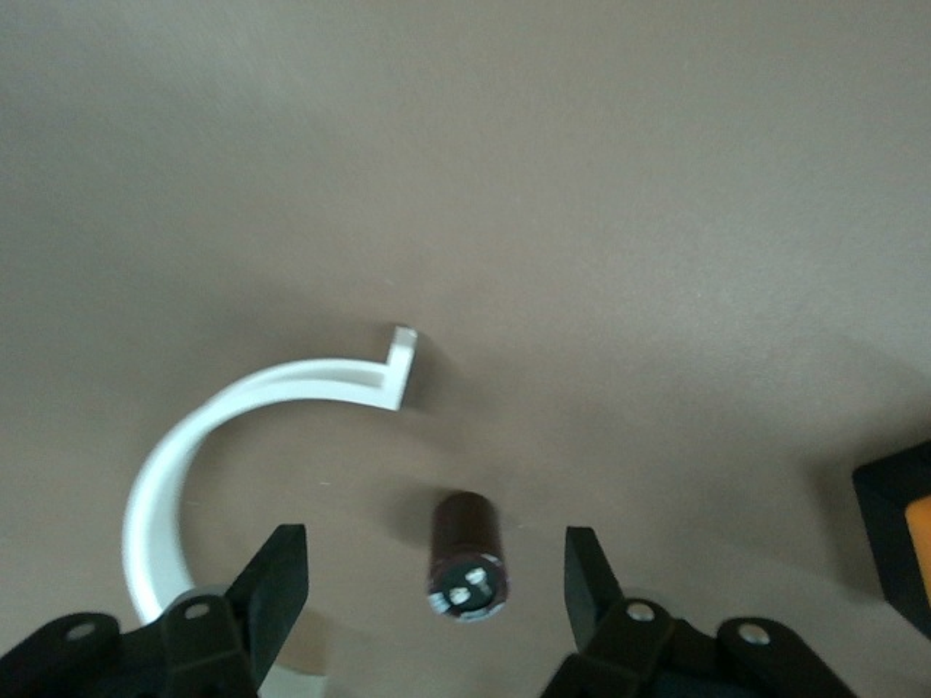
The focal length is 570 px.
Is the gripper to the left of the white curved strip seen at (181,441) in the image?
no
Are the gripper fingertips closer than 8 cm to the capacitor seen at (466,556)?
yes
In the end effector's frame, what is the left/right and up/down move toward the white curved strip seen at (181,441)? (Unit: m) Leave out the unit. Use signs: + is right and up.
[-0.098, 0.026]
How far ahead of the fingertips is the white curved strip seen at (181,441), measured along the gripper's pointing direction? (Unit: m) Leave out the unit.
0.049
